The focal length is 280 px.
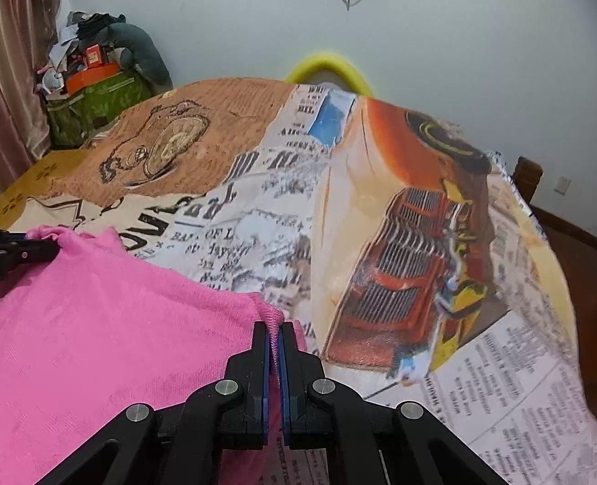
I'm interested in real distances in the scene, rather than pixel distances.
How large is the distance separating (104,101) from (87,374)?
1.488 meters

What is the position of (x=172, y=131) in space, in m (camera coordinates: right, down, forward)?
(-0.215, -0.199, 0.436)

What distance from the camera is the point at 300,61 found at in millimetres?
1074

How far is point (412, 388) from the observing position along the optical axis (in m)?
0.111

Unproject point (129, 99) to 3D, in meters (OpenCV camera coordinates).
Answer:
(-0.877, -0.798, 1.184)

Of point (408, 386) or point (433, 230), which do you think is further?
point (433, 230)

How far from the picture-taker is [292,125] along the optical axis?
406mm

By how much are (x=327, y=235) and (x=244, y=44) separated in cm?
131.2

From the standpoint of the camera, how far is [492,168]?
0.340m

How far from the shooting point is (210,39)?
3.526 ft

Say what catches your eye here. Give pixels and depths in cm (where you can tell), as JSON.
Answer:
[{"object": "yellow hoop", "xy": [330, 67]}, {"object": "garment", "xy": [93, 349], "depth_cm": 11.1}, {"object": "wooden chair", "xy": [528, 179]}]

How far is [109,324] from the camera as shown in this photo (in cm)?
12.3

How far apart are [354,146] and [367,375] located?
0.327 metres

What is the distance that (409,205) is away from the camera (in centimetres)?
27.6

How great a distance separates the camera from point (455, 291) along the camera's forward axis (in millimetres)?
144

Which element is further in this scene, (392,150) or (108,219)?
(392,150)

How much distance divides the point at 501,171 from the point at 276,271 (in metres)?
0.401

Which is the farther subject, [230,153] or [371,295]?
[230,153]
